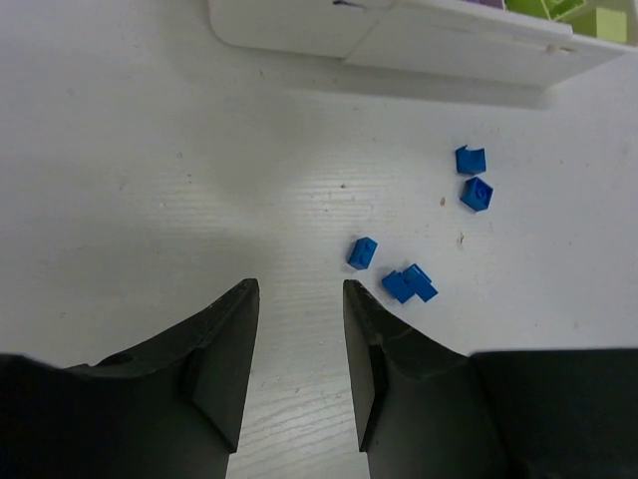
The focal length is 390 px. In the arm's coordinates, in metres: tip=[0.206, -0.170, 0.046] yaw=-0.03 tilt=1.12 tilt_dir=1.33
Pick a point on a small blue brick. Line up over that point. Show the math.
Small blue brick: at (360, 259)
Spot straight below the gripper: (271, 294)
Offset right in the picture ≈ 0.045 m
Offset up in the picture ≈ 0.019 m
Picture right, in the arm's axes = (cos(yaw), sin(yaw)) = (cos(-0.03), sin(-0.03)) = (1.000, -0.030)
Picture up, in the arm's axes = (-sin(yaw), cos(yaw)) = (0.030, 1.000)
Move = offset right × picture right + offset up × picture up = 0.045 × (1.000, -0.030) + 0.019 × (0.030, 1.000) = (0.046, 0.018) m
Target = tip + move = (0.206, -0.170) + (0.046, 0.018) = (0.252, -0.152) m
Distance to move = √(0.046² + 0.018²) = 0.049 m
Lined up before the move (within 0.02 m)? 0.049 ≥ 0.02, so no
